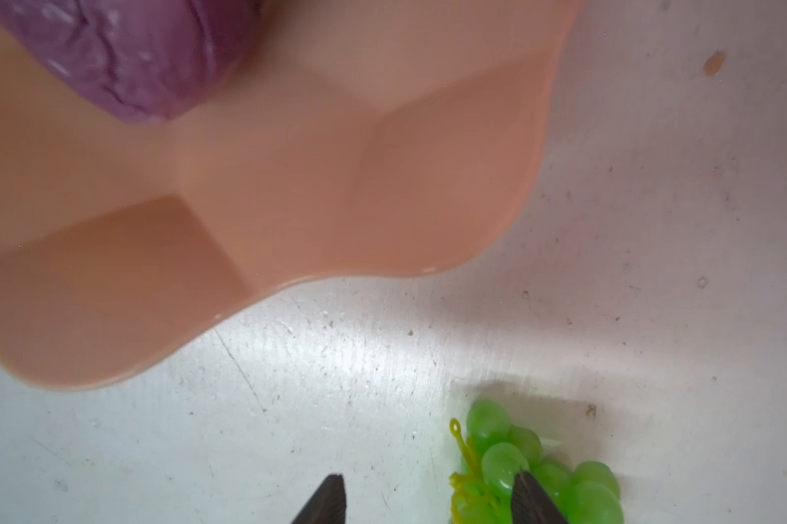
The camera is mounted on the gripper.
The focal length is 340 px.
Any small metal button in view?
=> No
